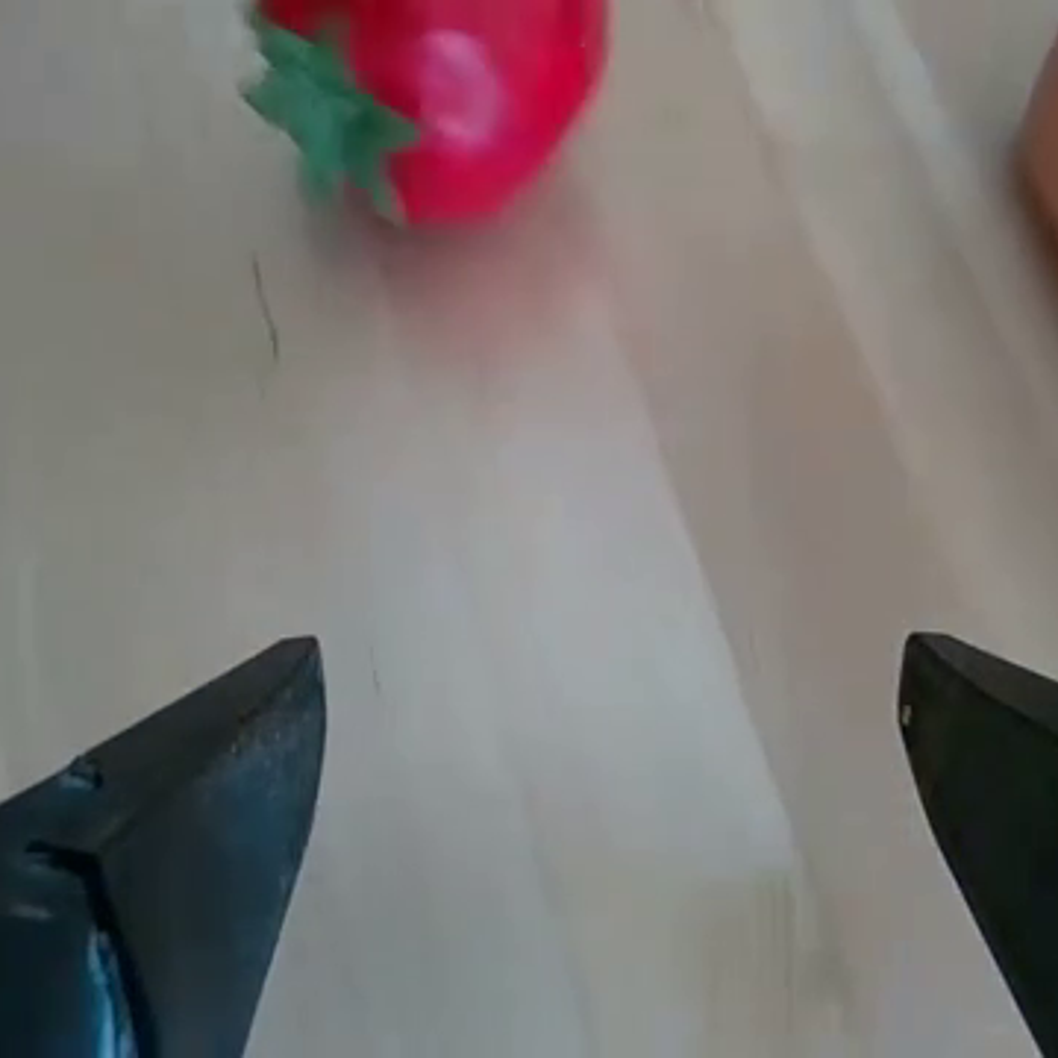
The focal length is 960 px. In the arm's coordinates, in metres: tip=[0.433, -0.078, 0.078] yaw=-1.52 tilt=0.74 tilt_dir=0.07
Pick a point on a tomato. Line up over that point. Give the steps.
Tomato: pixel (427, 92)
Going straight down, the gripper lands at: (581, 781)
Error right in the image ~ -0.027 m
Error up in the image ~ 0.116 m
Image right, in the arm's axes = (cos(yaw), sin(yaw)) = (cos(-1.52), sin(-1.52)) = (0.051, -0.999)
Image up, in the arm's axes = (-sin(yaw), cos(yaw)) = (0.999, 0.051)
Move = error right * image right + error up * image up = -0.027 * (0.051, -0.999) + 0.116 * (0.999, 0.051) = (0.115, 0.033) m
New position = tip + move = (0.433, -0.078) + (0.115, 0.033) = (0.548, -0.045) m
Distance to move = sqrt(0.115**2 + 0.033**2) = 0.120 m
Already lined up (within 0.02 m)? 0.120 >= 0.02, so no
